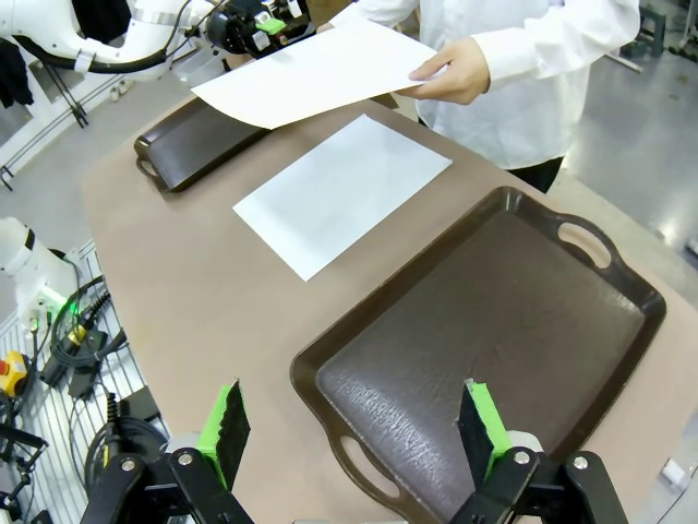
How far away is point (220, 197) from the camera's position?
0.65 meters

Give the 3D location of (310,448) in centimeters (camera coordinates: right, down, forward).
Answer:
(-4.5, 19.1, 39.6)

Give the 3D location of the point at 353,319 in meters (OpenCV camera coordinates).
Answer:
(0.003, 0.055, 0.447)

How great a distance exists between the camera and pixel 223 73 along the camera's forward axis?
9.744 feet

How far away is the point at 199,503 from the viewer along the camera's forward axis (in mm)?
73

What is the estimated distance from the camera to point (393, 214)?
0.55 m

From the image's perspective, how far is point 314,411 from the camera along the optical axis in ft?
1.28

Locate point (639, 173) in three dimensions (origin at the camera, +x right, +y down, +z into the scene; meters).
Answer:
(1.465, -0.498, 1.579)

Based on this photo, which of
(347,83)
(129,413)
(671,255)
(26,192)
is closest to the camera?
(347,83)

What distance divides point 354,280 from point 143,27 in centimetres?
53.1

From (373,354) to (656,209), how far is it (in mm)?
1775

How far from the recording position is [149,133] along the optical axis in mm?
796

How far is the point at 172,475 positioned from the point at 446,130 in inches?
30.18

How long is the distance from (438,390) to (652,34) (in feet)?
12.28

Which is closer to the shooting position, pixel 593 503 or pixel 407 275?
pixel 593 503

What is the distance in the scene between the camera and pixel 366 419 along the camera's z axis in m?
0.40

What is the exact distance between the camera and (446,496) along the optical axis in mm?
336

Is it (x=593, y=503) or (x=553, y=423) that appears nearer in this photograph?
(x=593, y=503)

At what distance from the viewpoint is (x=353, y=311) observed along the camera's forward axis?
0.45 metres

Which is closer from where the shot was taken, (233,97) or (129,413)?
(233,97)

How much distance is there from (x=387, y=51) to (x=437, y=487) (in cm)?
52.6

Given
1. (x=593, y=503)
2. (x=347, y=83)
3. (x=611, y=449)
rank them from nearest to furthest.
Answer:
(x=593, y=503) → (x=611, y=449) → (x=347, y=83)

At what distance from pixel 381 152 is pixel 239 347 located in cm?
38.2
